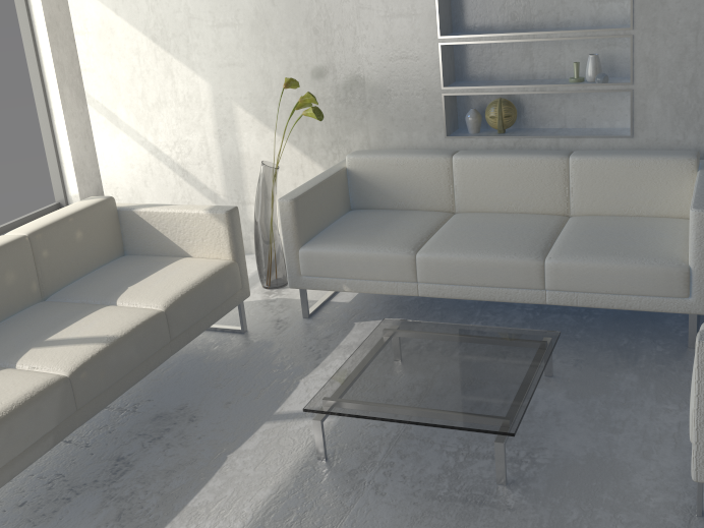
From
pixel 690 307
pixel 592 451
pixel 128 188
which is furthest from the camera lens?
pixel 128 188

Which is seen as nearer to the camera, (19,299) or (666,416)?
(666,416)

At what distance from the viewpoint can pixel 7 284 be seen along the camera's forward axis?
143 inches

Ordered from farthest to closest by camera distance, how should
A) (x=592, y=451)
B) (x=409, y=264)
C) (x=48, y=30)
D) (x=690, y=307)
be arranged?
1. (x=48, y=30)
2. (x=409, y=264)
3. (x=690, y=307)
4. (x=592, y=451)

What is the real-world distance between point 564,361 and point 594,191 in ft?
3.05

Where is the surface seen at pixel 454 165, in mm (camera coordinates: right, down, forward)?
(498, -481, 4367)

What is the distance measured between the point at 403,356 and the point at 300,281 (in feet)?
3.24

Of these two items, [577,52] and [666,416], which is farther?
[577,52]

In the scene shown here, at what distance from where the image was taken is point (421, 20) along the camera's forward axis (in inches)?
174

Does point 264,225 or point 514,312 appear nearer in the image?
point 514,312

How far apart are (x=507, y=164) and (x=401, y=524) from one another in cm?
206

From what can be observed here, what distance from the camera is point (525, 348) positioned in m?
3.34

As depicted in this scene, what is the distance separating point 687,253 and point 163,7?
3.08 meters

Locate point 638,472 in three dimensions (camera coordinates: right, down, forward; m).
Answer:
(0.91, 0.66, 2.85)

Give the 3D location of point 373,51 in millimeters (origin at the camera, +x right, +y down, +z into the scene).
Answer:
(112, -1085, 4571)

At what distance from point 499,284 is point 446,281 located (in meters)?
0.24

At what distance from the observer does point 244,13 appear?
15.7 feet

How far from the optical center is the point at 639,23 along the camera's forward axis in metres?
4.02

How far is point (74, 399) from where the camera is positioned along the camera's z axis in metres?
3.14

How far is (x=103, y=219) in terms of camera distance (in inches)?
163

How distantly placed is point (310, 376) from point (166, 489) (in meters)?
0.86

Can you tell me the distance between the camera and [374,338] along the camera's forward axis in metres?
3.56

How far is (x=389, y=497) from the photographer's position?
9.41 feet
